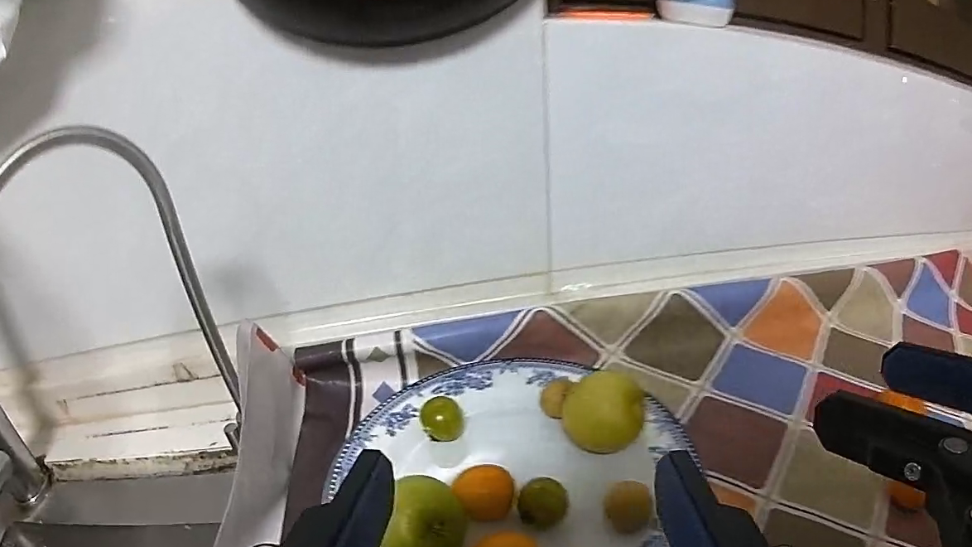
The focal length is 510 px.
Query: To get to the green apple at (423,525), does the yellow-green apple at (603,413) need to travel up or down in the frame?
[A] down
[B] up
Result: [A]
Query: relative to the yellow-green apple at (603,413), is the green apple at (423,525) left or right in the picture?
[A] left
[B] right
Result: [A]
